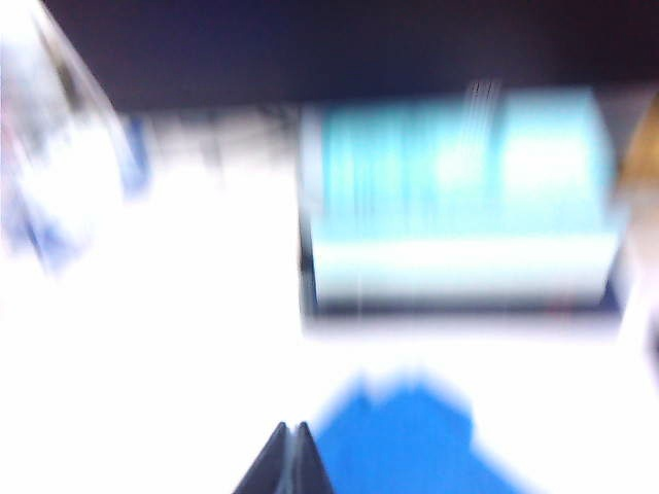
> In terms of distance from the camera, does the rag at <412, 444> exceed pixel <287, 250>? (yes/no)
No
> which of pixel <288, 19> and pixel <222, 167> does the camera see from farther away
Pixel <222, 167>
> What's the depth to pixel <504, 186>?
38.3 cm
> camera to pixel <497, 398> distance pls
40.1 cm
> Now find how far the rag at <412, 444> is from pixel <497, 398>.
8.3 cm
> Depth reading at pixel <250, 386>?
42.4 cm
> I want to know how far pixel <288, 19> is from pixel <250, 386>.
30.3 cm
